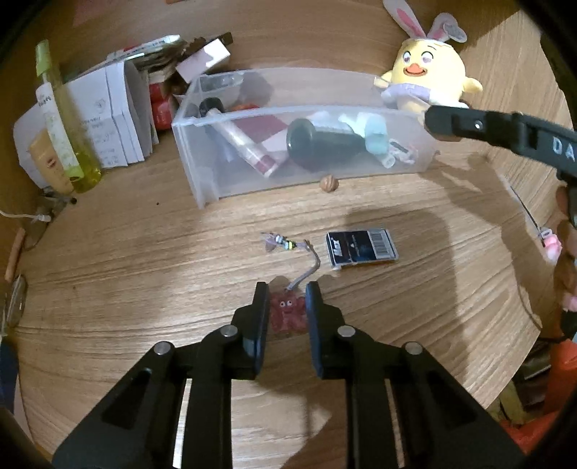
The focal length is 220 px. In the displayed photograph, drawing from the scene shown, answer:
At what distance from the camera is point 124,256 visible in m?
0.14

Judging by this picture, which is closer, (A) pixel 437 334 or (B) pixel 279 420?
(B) pixel 279 420

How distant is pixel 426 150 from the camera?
195 mm

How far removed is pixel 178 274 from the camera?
0.450ft

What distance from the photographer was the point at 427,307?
0.12 metres

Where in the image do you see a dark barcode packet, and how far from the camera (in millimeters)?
(361, 249), 146 millimeters

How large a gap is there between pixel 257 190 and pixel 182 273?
92 mm

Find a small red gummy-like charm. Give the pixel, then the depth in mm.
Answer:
[289, 314], 124 mm

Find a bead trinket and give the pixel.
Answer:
[281,242]

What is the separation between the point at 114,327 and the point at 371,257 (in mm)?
187

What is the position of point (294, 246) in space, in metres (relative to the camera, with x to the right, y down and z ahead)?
(0.005, 0.009, 0.155)

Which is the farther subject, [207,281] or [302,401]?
[207,281]

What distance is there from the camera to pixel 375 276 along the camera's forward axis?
0.14 m

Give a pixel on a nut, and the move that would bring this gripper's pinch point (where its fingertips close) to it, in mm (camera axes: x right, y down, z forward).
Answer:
(329, 183), offset (37, -78, 59)

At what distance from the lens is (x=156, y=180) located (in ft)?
0.65

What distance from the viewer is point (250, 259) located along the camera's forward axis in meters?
0.15

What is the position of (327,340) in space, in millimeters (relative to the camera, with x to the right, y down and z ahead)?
(15, 41, 77)

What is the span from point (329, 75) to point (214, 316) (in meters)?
0.31

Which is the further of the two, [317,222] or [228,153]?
[317,222]

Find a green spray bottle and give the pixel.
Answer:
(69, 137)

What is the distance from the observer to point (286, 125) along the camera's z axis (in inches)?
5.52

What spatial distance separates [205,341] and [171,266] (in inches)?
3.55
